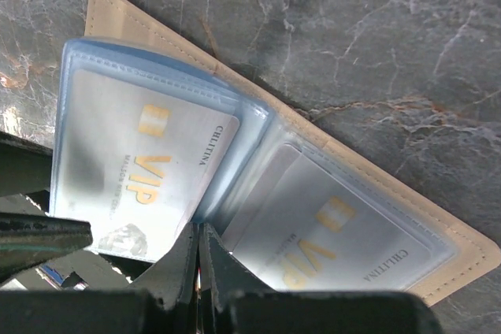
(1) Toward which side of the photo does the tan card holder at (116, 21) have to be moved to sit in line with the gripper?
Solution: right
(2) To reach the credit card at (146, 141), which vertical direction in the picture must the tan card holder at (116, 21) travel?
Solution: down
(3) In this view, are the fingertips located to the left of the credit card? True or false?
Solution: false
